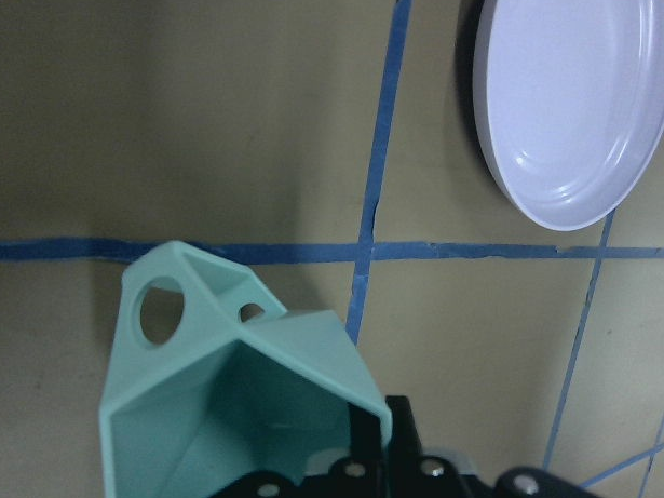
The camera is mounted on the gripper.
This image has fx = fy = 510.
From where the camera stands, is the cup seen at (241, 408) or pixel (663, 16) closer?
the cup seen at (241, 408)

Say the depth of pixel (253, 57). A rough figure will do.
about 21 cm

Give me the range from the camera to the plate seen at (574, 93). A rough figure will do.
about 32 cm

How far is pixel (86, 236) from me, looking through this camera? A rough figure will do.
about 20 cm

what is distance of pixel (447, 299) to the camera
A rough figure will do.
about 32 cm

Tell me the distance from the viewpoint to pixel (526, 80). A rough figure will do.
about 29 cm

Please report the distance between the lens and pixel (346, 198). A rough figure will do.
about 26 cm

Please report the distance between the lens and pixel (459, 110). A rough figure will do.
about 28 cm

